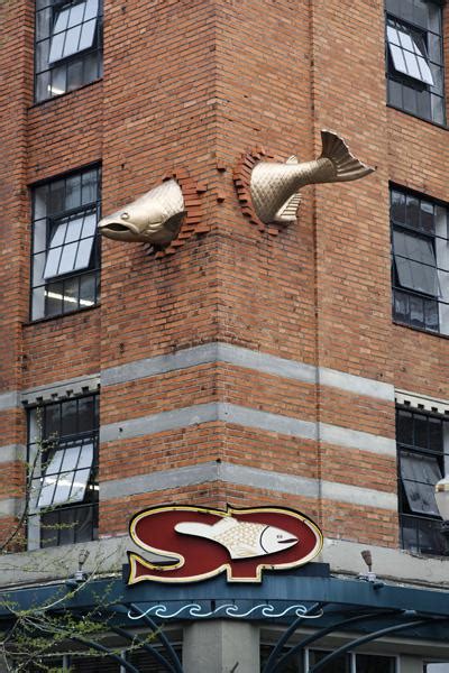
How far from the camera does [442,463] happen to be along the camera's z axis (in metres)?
24.4

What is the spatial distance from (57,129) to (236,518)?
330 inches

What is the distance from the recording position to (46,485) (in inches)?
867

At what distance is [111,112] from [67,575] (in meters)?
7.11

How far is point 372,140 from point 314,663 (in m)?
8.16

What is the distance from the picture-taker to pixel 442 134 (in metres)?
26.1

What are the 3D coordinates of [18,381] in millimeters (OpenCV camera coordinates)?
(-3191, 704, 23922)

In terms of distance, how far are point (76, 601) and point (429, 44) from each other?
40.8 feet

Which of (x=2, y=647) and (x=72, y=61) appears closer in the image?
(x=2, y=647)

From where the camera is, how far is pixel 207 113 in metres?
22.1

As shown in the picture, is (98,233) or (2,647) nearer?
(2,647)

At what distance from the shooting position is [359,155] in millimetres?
23906

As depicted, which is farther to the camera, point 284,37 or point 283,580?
point 284,37

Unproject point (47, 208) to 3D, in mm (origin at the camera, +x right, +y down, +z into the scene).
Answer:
(-2863, -2081, 25000)

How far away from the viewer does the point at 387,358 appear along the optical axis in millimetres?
23344

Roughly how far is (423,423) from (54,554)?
6.13 meters

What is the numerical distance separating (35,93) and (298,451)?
8105mm

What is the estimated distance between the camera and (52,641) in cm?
1886

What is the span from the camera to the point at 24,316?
957 inches

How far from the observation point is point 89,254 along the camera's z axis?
2392 centimetres

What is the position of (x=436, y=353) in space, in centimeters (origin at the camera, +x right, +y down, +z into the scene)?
(337, 28, 2458)
